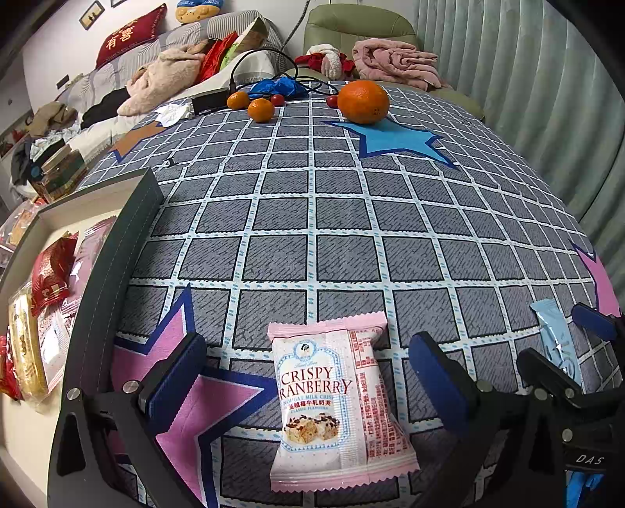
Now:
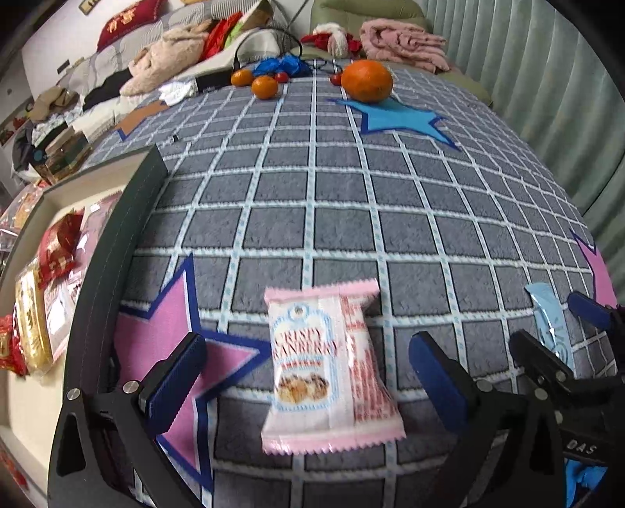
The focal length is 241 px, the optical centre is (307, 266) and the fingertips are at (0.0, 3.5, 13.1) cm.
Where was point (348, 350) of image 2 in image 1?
[359, 388]
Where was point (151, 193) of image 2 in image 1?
[147, 218]
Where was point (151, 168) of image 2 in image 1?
[146, 192]
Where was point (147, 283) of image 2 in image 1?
[143, 315]
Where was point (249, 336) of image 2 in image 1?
[252, 373]
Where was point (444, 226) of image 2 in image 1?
[449, 250]
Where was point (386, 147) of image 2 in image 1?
[385, 170]
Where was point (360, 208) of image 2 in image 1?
[363, 234]
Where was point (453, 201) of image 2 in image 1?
[456, 222]
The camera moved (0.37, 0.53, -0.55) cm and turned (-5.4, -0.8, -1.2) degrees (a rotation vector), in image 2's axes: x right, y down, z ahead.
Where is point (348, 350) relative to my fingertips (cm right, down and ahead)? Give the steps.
In image 1: (359, 388)
Lens distortion: too large to triangulate
Depth by eye: about 9.4 cm
Right of the camera: about 1.7 cm
Down from the camera: about 3.5 cm
Offset = (right, down, depth) - fingertips = (1.7, 3.5, 9.4) - (0.0, 3.5, 13.1) = (1.7, 0.0, -3.7) cm
Would closing now pinch that exact spot? maybe
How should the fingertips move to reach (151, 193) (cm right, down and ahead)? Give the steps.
In image 1: (147, 218)
Lens distortion: too large to triangulate
Depth by eye: about 15.9 cm
Right of the camera: about -12.6 cm
Down from the camera: about -6.0 cm
Offset = (right, down, depth) - fingertips = (-12.6, -6.0, 15.9) - (0.0, 3.5, 13.1) = (-12.6, -9.5, 2.8) cm
Would closing now pinch that exact spot? no
